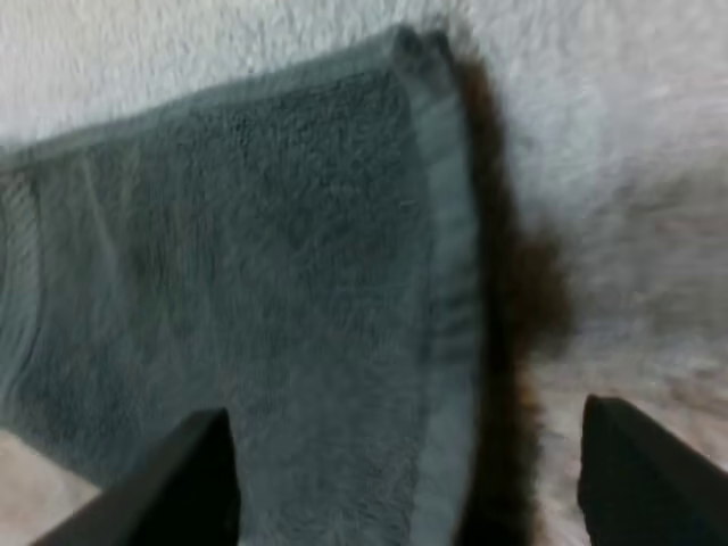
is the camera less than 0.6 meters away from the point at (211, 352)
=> Yes.
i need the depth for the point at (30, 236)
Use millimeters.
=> Close to 323 millimeters.
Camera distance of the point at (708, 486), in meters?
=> Looks like 0.080 meters.
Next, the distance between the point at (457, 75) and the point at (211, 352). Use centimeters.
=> Somewhere around 13.7 centimeters.
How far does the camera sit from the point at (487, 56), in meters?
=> Approximately 0.165 meters.
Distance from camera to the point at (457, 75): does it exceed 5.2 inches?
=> Yes.
